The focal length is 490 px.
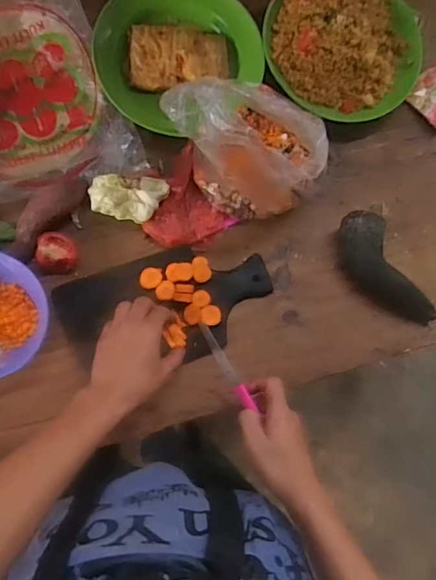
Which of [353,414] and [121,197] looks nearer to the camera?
[121,197]

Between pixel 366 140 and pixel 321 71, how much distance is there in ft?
0.371

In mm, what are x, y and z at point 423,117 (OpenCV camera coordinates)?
(302, -251, 749)

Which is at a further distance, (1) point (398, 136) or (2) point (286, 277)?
(1) point (398, 136)

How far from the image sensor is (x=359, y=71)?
0.706 metres

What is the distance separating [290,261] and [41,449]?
40.4cm

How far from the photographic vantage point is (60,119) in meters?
0.666

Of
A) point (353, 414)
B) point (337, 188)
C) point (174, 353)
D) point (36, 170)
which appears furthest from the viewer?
point (353, 414)

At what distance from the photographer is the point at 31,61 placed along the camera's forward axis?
0.674 m

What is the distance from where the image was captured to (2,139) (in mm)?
643

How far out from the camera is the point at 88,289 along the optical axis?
1.977 ft

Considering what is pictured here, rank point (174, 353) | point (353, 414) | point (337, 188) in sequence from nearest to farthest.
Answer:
point (174, 353)
point (337, 188)
point (353, 414)

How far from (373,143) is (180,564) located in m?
0.614

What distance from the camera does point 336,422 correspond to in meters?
1.574

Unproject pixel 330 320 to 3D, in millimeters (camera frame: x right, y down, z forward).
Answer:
(149, 42, 647)

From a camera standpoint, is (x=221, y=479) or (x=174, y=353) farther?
(x=221, y=479)

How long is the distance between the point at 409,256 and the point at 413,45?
0.310 m

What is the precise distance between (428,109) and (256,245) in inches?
13.55

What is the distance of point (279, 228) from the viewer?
0.676m

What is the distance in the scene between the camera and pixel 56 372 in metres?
0.604

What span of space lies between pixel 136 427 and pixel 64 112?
1.384 feet

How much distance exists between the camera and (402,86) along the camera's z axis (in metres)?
0.728

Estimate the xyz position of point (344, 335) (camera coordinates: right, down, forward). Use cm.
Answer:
(16.7, 6.2, 64.4)
